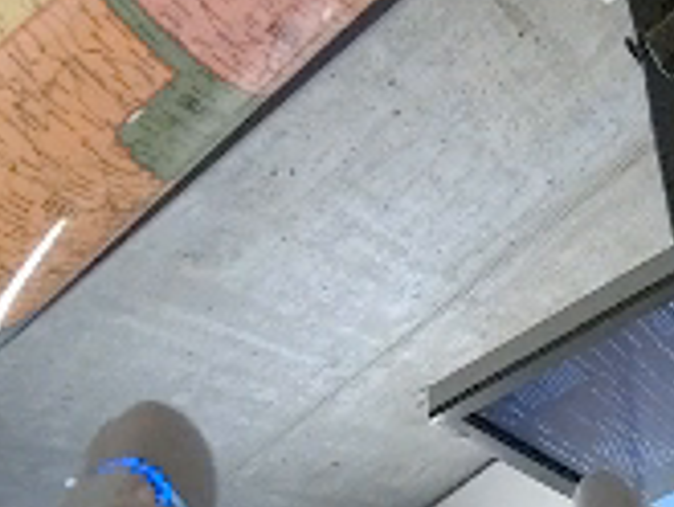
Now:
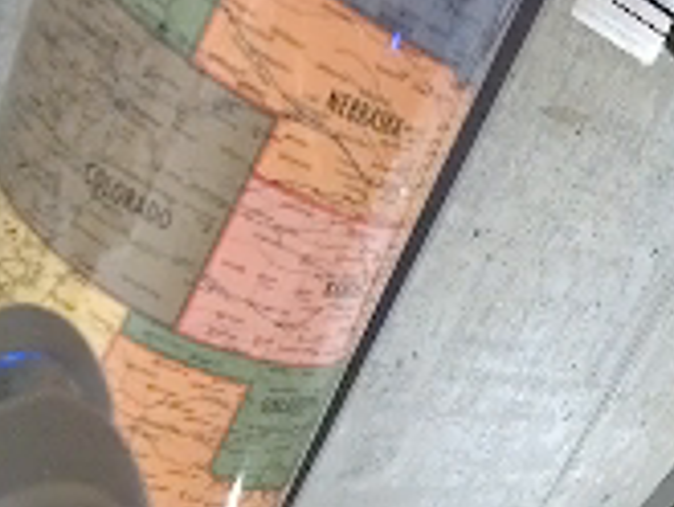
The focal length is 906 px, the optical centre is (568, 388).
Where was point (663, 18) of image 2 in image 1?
out of view
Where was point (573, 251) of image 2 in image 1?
[477, 144]
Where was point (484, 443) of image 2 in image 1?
[329, 286]
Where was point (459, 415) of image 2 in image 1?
[315, 248]
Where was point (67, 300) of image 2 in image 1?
out of view
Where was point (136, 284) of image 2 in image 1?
out of view
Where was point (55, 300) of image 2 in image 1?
out of view
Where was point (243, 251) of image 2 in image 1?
out of view
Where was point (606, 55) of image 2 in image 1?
out of view
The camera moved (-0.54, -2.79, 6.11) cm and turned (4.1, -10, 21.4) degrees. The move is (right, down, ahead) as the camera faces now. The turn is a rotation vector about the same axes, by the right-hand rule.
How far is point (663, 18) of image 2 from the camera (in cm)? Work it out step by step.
Match in image 1: out of view, so can't triangulate
Depth by eye ≈ 92.7 cm
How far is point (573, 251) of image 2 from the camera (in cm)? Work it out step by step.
Match in image 1: (477, 144)
Lens distortion: small, but non-square pixels can throw off triangulation
Depth by eye ≈ 145.9 cm
